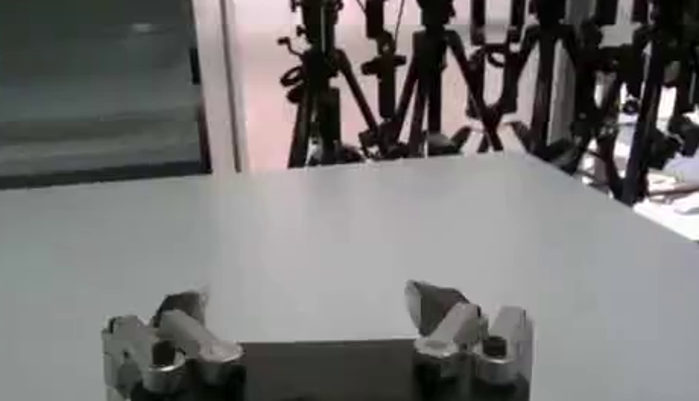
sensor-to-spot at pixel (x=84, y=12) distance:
1.196m.
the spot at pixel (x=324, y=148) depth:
1.040m.
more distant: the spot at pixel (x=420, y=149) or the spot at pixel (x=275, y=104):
The spot at pixel (x=275, y=104).
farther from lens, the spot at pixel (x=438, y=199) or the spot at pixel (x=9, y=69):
The spot at pixel (x=9, y=69).
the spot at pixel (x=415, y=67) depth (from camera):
1.162m.
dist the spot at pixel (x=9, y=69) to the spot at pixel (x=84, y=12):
0.249m.
